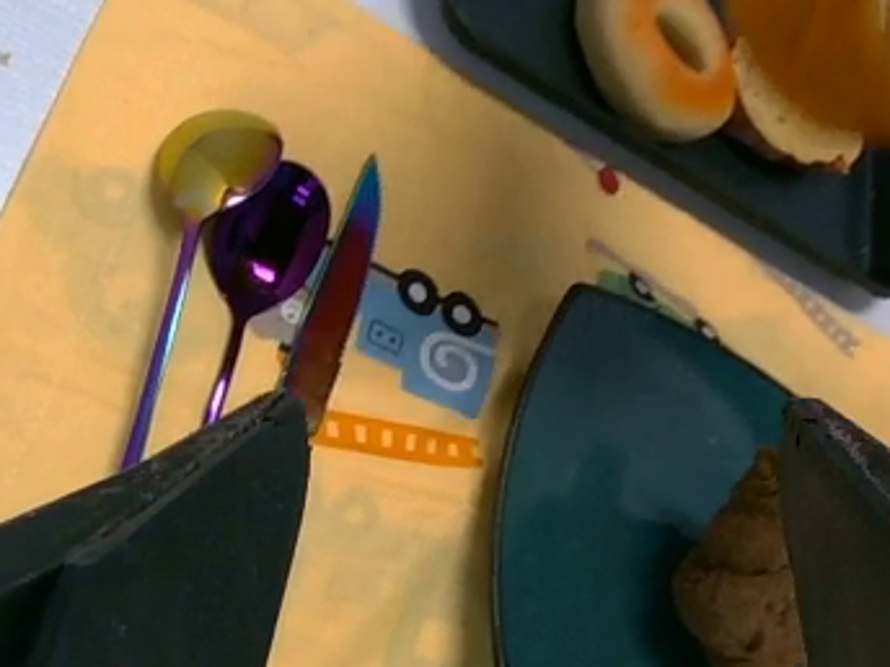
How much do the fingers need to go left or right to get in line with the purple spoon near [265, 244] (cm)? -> The side offset from the fingertips to the purple spoon near [265, 244] works out to 10.3 centimetres to the left.
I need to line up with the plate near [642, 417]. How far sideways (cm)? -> The lateral shift required before the jaws line up with the plate near [642, 417] is 3.3 centimetres to the right.
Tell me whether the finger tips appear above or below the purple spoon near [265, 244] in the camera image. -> In the camera image, the finger tips are below the purple spoon near [265, 244].
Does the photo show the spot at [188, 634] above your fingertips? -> No.
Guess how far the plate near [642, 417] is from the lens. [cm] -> The plate near [642, 417] is at a depth of 44.3 centimetres.
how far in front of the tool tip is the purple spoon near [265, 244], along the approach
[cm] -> Along where the gripper points, the separation between its tips and the purple spoon near [265, 244] is 15.5 centimetres.
